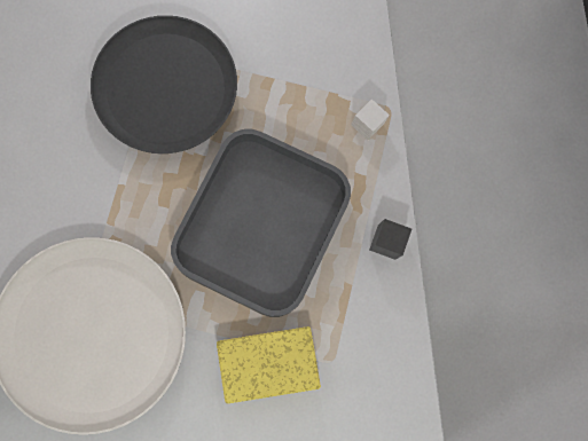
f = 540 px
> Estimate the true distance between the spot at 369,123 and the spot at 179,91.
249 mm
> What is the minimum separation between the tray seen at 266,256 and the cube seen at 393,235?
47 mm
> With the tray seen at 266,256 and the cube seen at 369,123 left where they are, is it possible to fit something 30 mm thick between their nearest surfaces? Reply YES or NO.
YES
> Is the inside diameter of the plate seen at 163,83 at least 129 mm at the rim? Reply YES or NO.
YES
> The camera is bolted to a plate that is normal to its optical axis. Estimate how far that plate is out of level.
14°
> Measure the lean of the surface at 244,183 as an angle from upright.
90°
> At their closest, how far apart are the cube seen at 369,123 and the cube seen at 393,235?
112 mm
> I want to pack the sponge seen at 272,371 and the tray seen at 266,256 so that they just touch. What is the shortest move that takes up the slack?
17 mm
